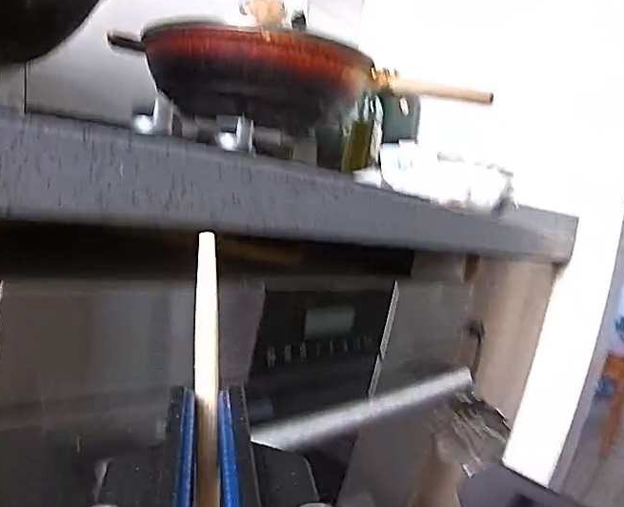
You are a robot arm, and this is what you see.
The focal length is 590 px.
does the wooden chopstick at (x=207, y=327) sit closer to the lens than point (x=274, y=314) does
Yes.
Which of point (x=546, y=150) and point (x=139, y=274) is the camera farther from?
Point (x=546, y=150) is deeper.
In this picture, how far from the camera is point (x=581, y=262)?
Looks like 104 centimetres.
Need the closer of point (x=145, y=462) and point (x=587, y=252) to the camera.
Point (x=145, y=462) is nearer the lens.
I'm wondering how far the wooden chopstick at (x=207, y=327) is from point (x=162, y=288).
I get 22 centimetres.
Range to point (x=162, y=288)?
It's roughly 35 centimetres from the lens.
